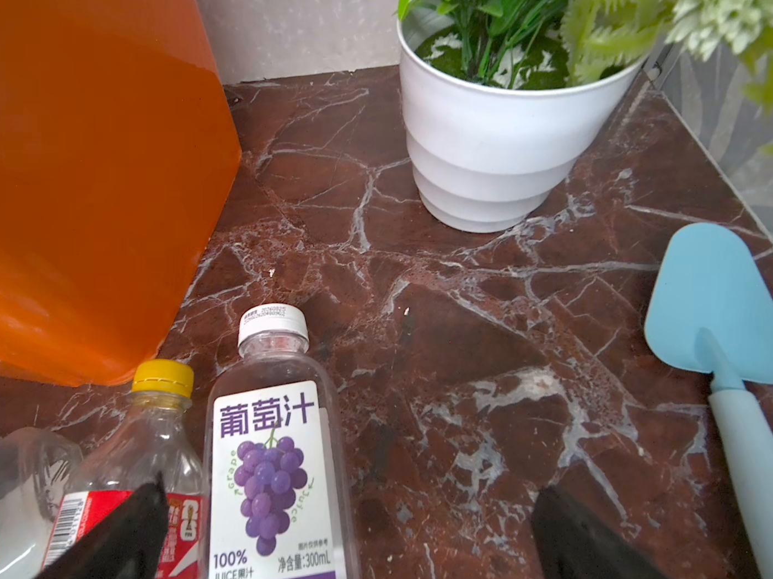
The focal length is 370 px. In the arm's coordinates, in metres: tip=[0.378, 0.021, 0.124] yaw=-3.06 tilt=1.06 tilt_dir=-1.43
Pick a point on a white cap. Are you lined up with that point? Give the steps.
White cap: pixel (274, 326)
Spot straight below the gripper: (364, 528)
Gap right in the image: about -0.045 m
Gap up in the image: about 0.088 m
Image right, in the arm's axes = (cos(yaw), sin(yaw)) = (cos(-3.06), sin(-3.06)) = (-0.997, -0.082)
Image up, in the arm's axes = (-sin(yaw), cos(yaw)) = (0.082, -0.997)
Move = gap right * image right + gap up * image up = -0.045 * (-0.997, -0.082) + 0.088 * (0.082, -0.997) = (0.052, -0.084) m
Target = tip + move = (0.378, 0.021) + (0.052, -0.084) = (0.430, -0.063) m
Distance to move = sqrt(0.052^2 + (-0.084)^2) = 0.099 m
Lined up (within 0.02 m)? 0.099 >= 0.02, so no
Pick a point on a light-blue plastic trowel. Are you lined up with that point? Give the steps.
Light-blue plastic trowel: pixel (723, 323)
Spot straight below the gripper: (364, 528)
Gap right in the image: about 0.212 m
Gap up in the image: about 0.092 m
Image right, in the arm's axes = (cos(yaw), sin(yaw)) = (cos(-3.06), sin(-3.06)) = (-0.997, -0.082)
Image up, in the arm's axes = (-sin(yaw), cos(yaw)) = (0.082, -0.997)
Move = gap right * image right + gap up * image up = 0.212 * (-0.997, -0.082) + 0.092 * (0.082, -0.997) = (-0.204, -0.109) m
Target = tip + move = (0.378, 0.021) + (-0.204, -0.109) = (0.174, -0.088) m
Distance to move = sqrt((-0.204)^2 + (-0.109)^2) = 0.231 m
Lined up (within 0.02 m)? 0.231 >= 0.02, so no
